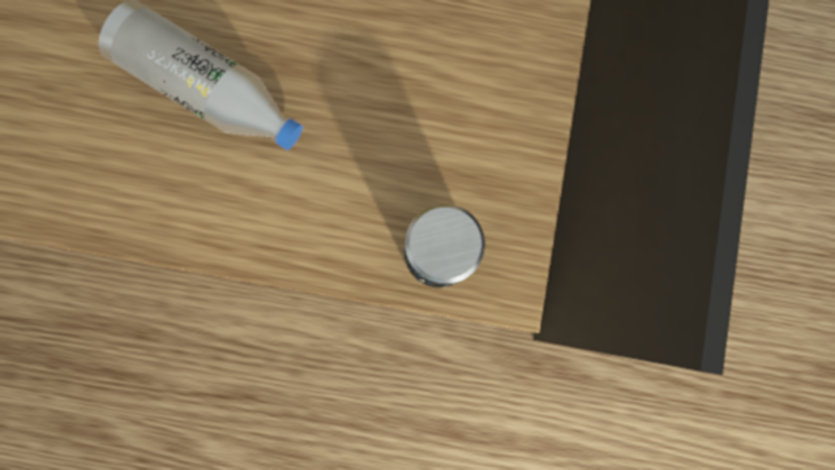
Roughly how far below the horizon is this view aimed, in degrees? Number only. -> 83
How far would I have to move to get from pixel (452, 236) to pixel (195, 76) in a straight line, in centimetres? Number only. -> 30.3
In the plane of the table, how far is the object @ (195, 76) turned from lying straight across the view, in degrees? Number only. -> 32
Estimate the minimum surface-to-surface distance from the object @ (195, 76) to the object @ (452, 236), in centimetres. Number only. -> 15.3
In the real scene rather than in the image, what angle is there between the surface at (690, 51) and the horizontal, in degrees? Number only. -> 90
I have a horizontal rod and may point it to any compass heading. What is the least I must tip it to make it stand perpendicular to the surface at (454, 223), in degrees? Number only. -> 90
